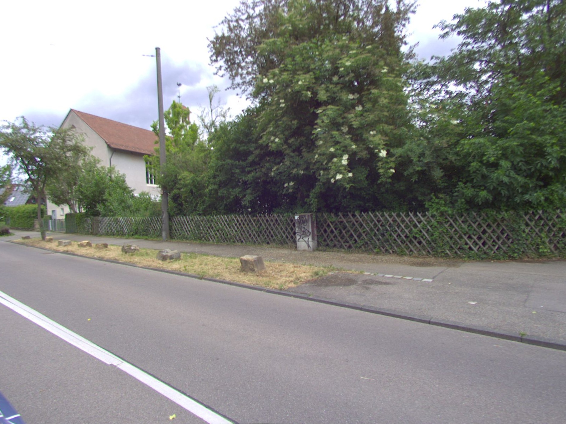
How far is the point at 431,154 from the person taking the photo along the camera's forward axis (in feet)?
30.2

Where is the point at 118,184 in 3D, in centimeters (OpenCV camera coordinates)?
(-1184, -189, 2471)

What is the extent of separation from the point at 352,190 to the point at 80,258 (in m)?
10.2

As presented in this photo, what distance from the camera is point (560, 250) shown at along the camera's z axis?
8881 millimetres

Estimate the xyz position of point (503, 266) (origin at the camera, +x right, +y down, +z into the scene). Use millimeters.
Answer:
(4712, 1147, 7838)

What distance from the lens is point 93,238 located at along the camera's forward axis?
21540 millimetres

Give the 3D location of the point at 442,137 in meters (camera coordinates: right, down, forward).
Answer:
(3.89, -1.78, 8.85)

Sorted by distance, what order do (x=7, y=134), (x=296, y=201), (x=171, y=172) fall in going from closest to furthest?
(x=296, y=201), (x=171, y=172), (x=7, y=134)

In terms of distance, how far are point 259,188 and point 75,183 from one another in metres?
19.2

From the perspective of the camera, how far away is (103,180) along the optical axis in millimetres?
23558

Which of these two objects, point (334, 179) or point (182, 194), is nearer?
point (334, 179)

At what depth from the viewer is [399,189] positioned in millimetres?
10203

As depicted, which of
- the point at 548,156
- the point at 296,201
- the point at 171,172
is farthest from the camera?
the point at 171,172

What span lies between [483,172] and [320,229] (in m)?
4.74

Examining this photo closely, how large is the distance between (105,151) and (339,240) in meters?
40.3

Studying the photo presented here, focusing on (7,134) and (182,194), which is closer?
(182,194)

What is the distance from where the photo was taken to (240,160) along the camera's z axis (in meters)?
13.4

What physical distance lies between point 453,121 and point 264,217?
812 cm

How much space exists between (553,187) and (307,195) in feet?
21.9

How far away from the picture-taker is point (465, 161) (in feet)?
30.8

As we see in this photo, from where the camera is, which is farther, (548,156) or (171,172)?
(171,172)

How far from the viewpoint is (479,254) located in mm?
8987

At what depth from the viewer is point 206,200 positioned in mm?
15526
